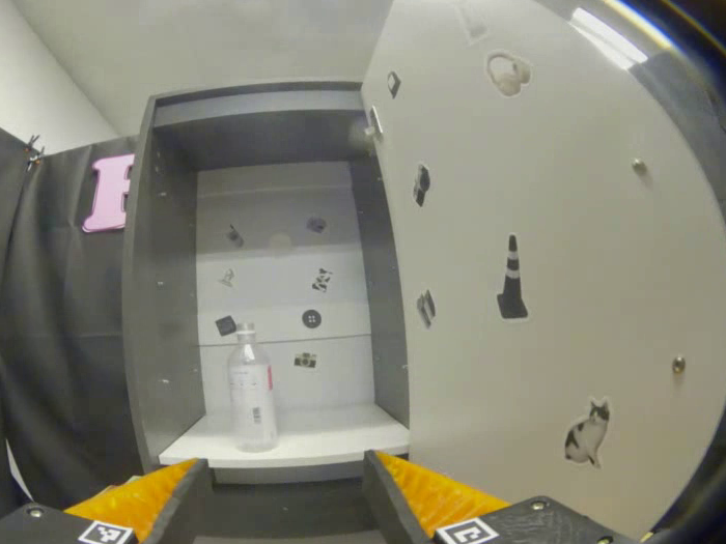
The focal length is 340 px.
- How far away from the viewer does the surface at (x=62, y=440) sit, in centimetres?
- 37.6cm
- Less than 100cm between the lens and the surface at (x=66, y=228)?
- yep
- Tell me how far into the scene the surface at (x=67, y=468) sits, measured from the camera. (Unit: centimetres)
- 35.9cm
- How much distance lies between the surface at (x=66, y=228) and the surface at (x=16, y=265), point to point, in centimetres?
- 15.5cm
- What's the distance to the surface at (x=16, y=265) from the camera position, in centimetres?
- 40.1cm
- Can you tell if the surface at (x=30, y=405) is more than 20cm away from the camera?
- yep
